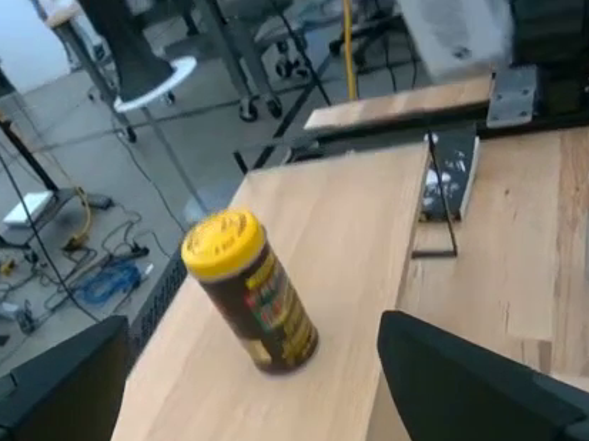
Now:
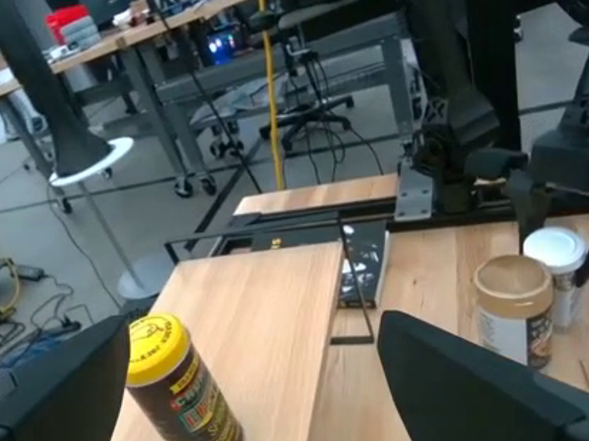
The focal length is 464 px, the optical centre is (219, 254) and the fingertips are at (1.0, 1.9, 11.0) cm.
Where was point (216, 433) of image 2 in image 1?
[291, 332]
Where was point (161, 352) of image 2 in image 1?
[236, 245]
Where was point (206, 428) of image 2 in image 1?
[281, 327]
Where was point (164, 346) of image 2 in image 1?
[240, 239]
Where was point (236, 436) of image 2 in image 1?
[311, 337]
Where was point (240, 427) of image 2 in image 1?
[315, 329]
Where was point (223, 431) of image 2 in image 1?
[298, 331]
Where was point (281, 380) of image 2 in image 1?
[359, 288]
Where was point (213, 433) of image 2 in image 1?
[288, 332]
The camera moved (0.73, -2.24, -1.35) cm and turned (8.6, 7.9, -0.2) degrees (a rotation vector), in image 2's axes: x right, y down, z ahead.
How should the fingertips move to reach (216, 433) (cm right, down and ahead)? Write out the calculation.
Match in image 1: (291, 332)
Lens distortion: small
With the camera's turn undone = (291, 332) rotated by (-8.6, -7.9, 0.2) degrees = (227, 405)
Parallax in y = 405 - 433 = -28 px
Pixels from centre = 405 - 254 = 151 px
Depth = (focal length × move down - pixels from centre × move ahead) / parallax = (464 × (-2.24) - 151 × (-1.35)) / (-28) = (-1039.36 - (-203.85)) / (-28) = -835.51 / (-28) = 29.8 cm
Right of the camera = (x - centre x) × depth / focal length = (216 - 219) × 29.8 / 464 = -0.2 cm
Down from the camera = (y - centre y) × depth / focal length = (433 - 254) × 29.8 / 464 = 11.5 cm
Offset = (right, down, depth) - fingertips = (-0.2, 11.5, 29.8) - (1.0, 1.9, 11.0) = (-1.2, 9.6, 18.8) cm
Would closing now pinch that exact spot? no
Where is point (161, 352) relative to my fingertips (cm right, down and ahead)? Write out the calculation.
Match in image 1: (236, 245)
Lens distortion: small
With the camera's turn undone = (236, 245) rotated by (-8.6, -7.9, 0.2) degrees = (172, 315)
Parallax in y = 315 - 352 = -37 px
Pixels from centre = 315 - 254 = 61 px
Depth = (focal length × move down - pixels from centre × move ahead) / parallax = (464 × (-2.24) - 61 × (-1.35)) / (-37) = (-1039.36 - (-82.35)) / (-37) = -957.01 / (-37) = 25.9 cm
Right of the camera = (x - centre x) × depth / focal length = (161 - 219) × 25.9 / 464 = -3.2 cm
Down from the camera = (y - centre y) × depth / focal length = (352 - 254) × 25.9 / 464 = 5.5 cm
Offset = (right, down, depth) - fingertips = (-3.2, 5.5, 25.9) - (1.0, 1.9, 11.0) = (-4.2, 3.6, 14.9) cm
Would closing now pinch that exact spot? no
